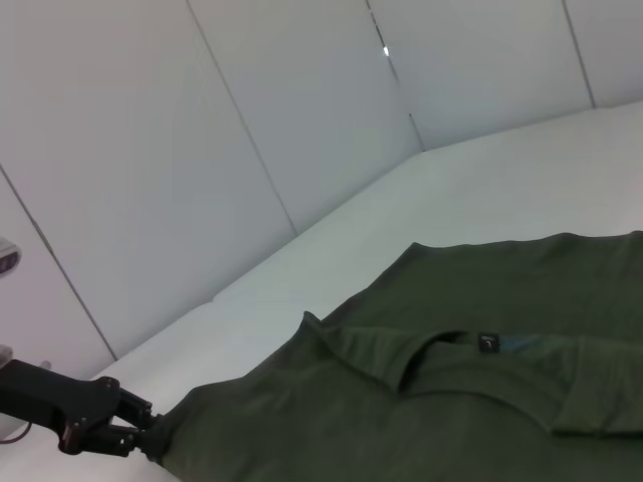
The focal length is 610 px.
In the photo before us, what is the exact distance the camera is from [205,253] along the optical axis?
0.99 meters

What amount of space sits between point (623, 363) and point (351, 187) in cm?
83.6

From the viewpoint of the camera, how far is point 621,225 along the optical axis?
1.919 feet

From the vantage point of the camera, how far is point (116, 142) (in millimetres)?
908

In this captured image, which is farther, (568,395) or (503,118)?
(503,118)

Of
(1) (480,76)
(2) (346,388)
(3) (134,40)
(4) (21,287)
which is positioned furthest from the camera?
(1) (480,76)

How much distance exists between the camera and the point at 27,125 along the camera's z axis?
32.84 inches

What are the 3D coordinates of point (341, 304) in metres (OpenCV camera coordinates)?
(0.015, 0.070, 0.693)

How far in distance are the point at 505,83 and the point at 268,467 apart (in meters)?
0.84

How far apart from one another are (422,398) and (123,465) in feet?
0.98

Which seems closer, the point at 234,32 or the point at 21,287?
the point at 21,287

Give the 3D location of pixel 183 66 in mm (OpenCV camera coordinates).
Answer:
(-231, -284, 983)

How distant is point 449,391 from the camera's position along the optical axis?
452 millimetres

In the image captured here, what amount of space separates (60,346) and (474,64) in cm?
82.7

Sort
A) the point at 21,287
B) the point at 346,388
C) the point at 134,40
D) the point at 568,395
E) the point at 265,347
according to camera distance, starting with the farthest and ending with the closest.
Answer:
the point at 134,40 → the point at 21,287 → the point at 265,347 → the point at 346,388 → the point at 568,395

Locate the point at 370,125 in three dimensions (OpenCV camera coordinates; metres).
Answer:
(0.086, -0.239, 1.227)

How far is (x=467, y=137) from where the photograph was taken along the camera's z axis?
1196 millimetres

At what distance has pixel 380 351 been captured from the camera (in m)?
0.53

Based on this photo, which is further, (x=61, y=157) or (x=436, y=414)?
(x=61, y=157)

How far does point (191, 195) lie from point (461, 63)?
0.55 m

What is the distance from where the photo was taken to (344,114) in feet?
3.90

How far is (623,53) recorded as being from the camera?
2.998ft

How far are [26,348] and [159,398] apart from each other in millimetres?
256
